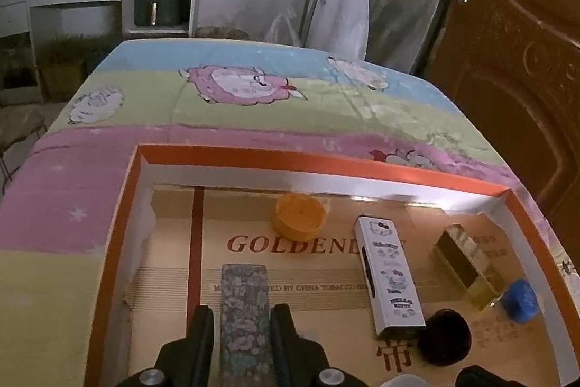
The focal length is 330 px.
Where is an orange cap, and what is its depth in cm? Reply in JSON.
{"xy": [300, 217], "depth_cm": 18.4}
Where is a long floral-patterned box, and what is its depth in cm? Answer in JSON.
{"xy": [246, 338], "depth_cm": 12.0}
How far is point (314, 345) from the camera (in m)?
0.10
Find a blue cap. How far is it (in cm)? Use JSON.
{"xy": [519, 300], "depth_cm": 15.5}
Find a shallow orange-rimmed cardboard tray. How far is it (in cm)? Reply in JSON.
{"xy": [301, 160], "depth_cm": 19.1}
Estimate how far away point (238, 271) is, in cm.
13.9
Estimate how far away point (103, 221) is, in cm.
17.6
